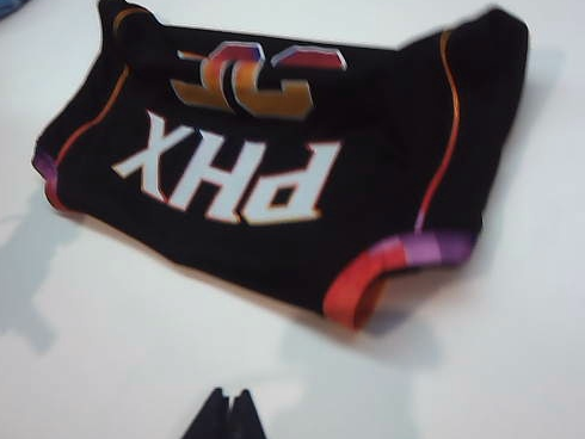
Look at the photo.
how far is the point at [254, 105] from the point at [49, 383] in real life
Tell me briefly. Around 25.9 cm, point to point.
Compared with the point at [39, 62], is the point at [49, 383] farther from the camera? Reply YES or NO. NO
The point at [254, 105] is how far from the camera? Tell me briefly. 41.3 cm or so.
What's the 3D distance the point at [67, 258] to the point at [410, 257]? Tell me briefly. Looks like 30.4 cm.
Between the point at [570, 350] and the point at [392, 369], what's the distance? Answer in a sentence. My estimate is 9.0 cm.
How far away does the point at [410, 257] sit from the point where this was shot? Tell me briefly. 29.5 cm from the camera.
I need to know which of the point at [67, 258] and the point at [570, 350] is farther from the camera. Answer in a sentence. The point at [67, 258], it's more distant.
What's the z-distance of the point at [392, 369] from the camera? Tell me briefly. 30.7 cm, roughly.
